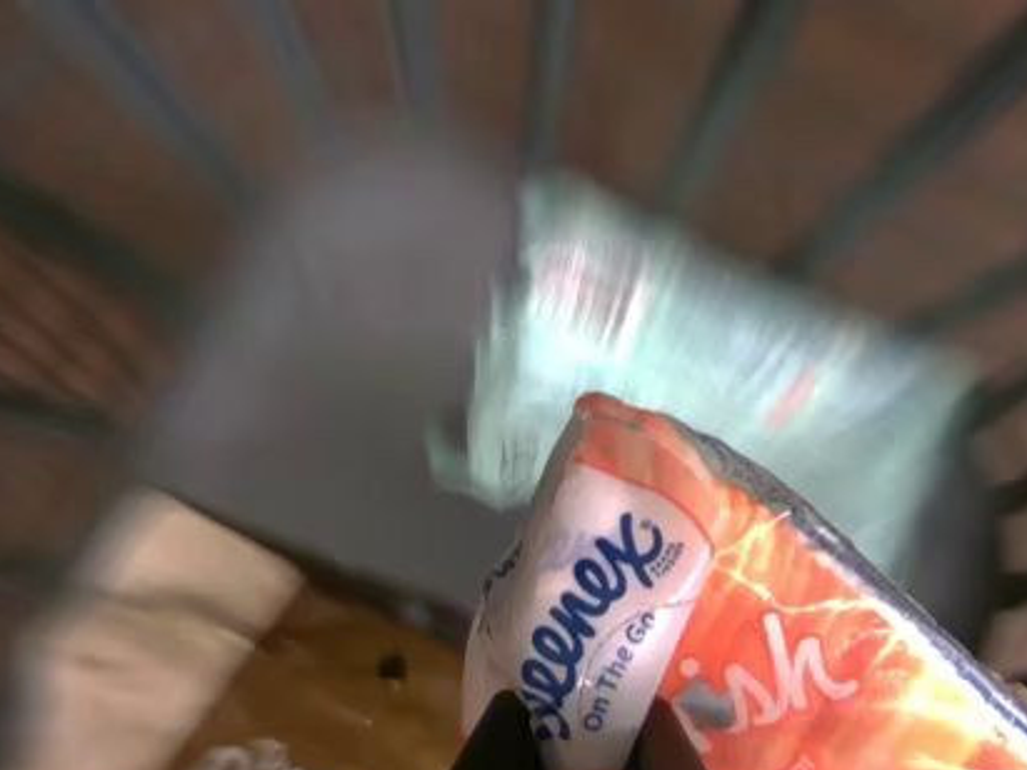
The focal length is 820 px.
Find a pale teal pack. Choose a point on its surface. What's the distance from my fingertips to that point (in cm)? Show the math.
Where the fingertips would meet: pixel (569, 739), depth ≈ 9.5 cm
Pale teal pack: pixel (638, 321), depth ≈ 25.3 cm
Forward = object depth - fingertip depth = 25.3 - 9.5 = 15.8 cm
Right of the fingertips ≈ 2.0 cm
Down from the fingertips ≈ -7.4 cm
Straight-line distance = √(forward² + right² + down²) = √(15.8² + 2.0² + (-7.4)²) = 17.6 cm
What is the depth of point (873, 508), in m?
0.253
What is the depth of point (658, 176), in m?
0.230
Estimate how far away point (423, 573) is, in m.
0.242
